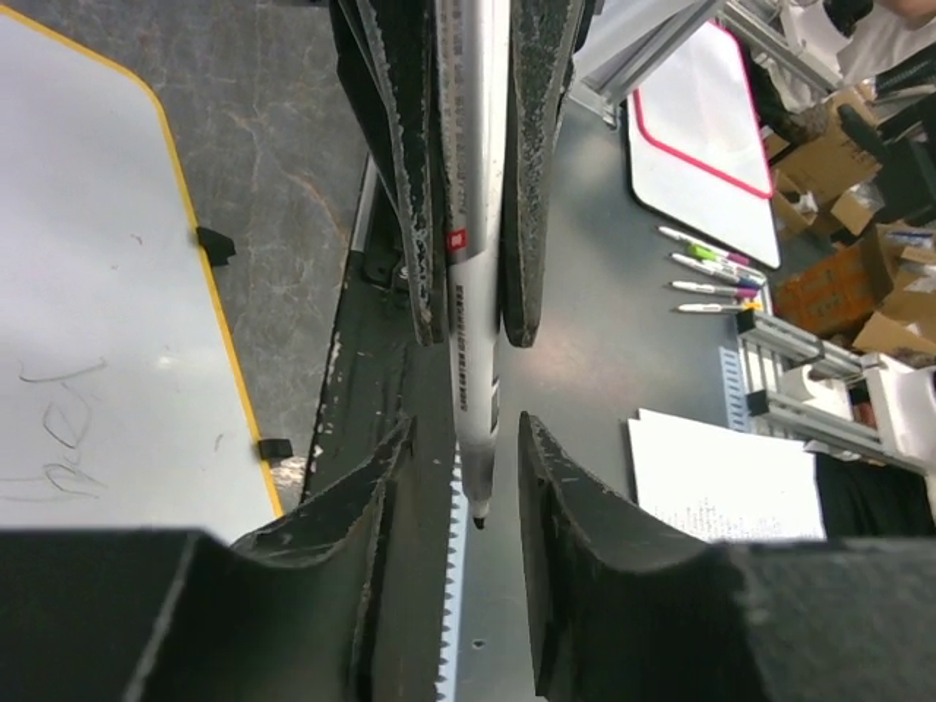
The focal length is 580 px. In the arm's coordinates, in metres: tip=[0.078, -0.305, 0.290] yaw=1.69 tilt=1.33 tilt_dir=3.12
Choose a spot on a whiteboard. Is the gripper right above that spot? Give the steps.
Whiteboard: at (127, 427)
Going straight down, the gripper lands at: (266, 539)
Gap right in the picture ≈ -0.090 m
Gap up in the picture ≈ 0.043 m
Picture right, in the arm's axes = (cos(yaw), sin(yaw)) = (cos(1.69), sin(1.69)) = (-0.119, 0.993)
Picture up, in the arm's axes = (-sin(yaw), cos(yaw)) = (-0.993, -0.119)
Move = gap right * picture right + gap up * picture up = -0.090 * (-0.119, 0.993) + 0.043 * (-0.993, -0.119) = (-0.032, -0.094) m
Target = tip + move = (0.078, -0.305) + (-0.032, -0.094) = (0.046, -0.399) m
Length of the move = sqrt((-0.032)^2 + (-0.094)^2) = 0.099 m
Lined up (within 0.02 m)? 0.099 >= 0.02, so no
